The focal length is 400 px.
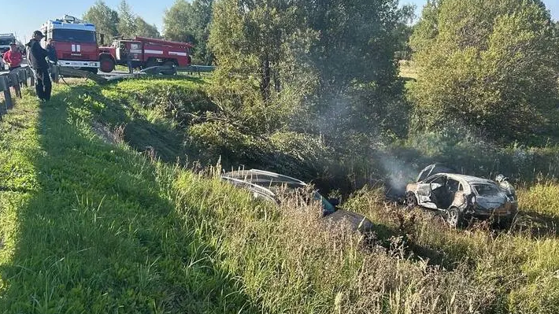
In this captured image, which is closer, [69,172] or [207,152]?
[69,172]

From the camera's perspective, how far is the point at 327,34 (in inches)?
619

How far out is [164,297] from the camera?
3.45 meters

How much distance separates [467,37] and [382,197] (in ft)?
36.2

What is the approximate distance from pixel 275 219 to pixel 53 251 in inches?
116

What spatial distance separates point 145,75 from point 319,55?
34.9 feet

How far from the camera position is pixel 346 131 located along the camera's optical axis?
16693 millimetres

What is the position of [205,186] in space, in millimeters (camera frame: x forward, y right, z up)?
(6169, -1134, -447)

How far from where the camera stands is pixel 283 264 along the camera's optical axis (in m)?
4.21

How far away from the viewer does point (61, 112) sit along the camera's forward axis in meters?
10.1

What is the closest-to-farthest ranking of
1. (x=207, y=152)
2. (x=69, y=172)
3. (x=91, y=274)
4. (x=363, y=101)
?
(x=91, y=274), (x=69, y=172), (x=207, y=152), (x=363, y=101)

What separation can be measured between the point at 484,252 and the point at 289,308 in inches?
233

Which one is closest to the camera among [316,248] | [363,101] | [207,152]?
[316,248]

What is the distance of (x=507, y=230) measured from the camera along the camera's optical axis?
10.8m

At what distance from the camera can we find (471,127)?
18.5m

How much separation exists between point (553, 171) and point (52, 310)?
58.8 feet

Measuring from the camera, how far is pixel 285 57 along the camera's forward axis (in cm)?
1591

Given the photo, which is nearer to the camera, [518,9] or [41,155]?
[41,155]

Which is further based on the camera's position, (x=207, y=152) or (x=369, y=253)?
(x=207, y=152)

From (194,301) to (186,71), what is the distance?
2421 centimetres

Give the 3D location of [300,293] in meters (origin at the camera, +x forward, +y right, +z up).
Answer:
(3.94, 0.20, -1.33)

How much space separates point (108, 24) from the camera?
196 feet

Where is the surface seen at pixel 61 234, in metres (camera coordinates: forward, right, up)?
(3.76, -2.05, -0.73)
